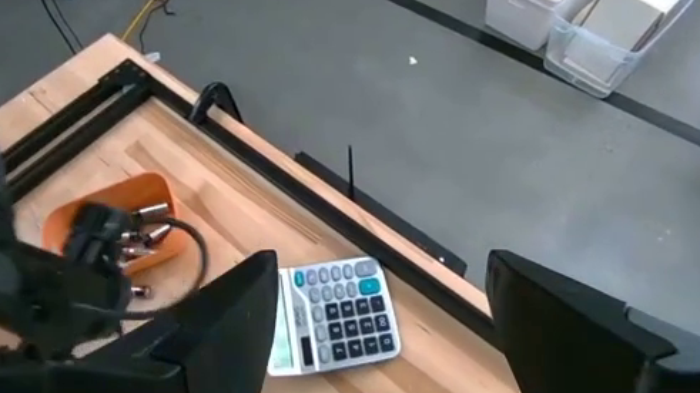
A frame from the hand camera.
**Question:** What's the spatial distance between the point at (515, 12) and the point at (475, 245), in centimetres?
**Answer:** The actual distance between the point at (515, 12) and the point at (475, 245) is close to 101.8 centimetres.

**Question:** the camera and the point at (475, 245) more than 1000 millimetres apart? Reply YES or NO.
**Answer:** YES

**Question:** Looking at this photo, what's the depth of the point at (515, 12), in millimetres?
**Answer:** In camera coordinates, the point at (515, 12) has a depth of 1883 millimetres.

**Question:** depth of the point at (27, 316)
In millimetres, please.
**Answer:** In camera coordinates, the point at (27, 316) has a depth of 292 millimetres.

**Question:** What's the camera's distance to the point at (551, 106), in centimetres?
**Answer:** The point at (551, 106) appears at a camera distance of 180.1 centimetres.

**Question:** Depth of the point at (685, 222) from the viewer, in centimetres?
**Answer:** Measured from the camera, the point at (685, 222) is 151.9 centimetres away.

